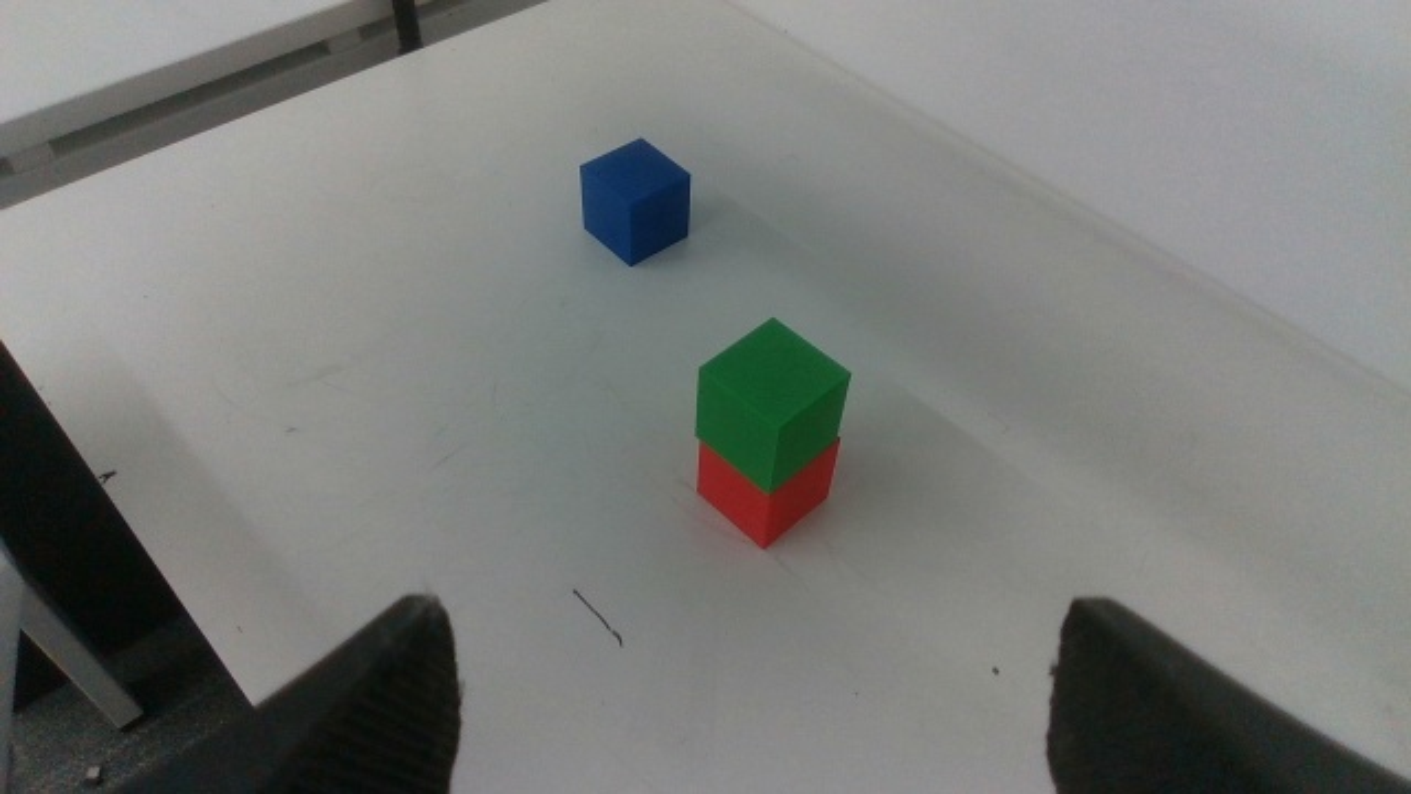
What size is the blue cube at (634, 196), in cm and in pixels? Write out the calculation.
True span ≈ 7.0 cm
Opposite edges: (613, 150), (659, 250)
Span in the image = √((659 - 613)² + (250 - 150)²) = 110 px
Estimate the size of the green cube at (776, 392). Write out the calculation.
True span ≈ 6.9 cm
Opposite edges: (725, 457), (813, 347)
Span in the image = √((813 - 725)² + (457 - 347)²) = 141 px
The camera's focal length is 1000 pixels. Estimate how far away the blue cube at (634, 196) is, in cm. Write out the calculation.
Distance = focal length · true span / span in the image = 1000 · 7.0 / 110 = 63.6 cm
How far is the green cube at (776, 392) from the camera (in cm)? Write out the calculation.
Distance = focal length · true span / span in the image = 1000 · 6.9 / 141 = 48.9 cm
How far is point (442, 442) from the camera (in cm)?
55.3
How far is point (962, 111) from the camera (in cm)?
77.4
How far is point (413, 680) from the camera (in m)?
0.10
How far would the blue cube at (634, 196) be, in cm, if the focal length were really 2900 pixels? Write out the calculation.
Distance = focal length · true span / span in the image = 2900 · 7.0 / 110 = 184.5 cm
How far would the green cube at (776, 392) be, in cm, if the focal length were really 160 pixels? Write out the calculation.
Distance = focal length · true span / span in the image = 160 · 6.9 / 141 = 7.8 cm
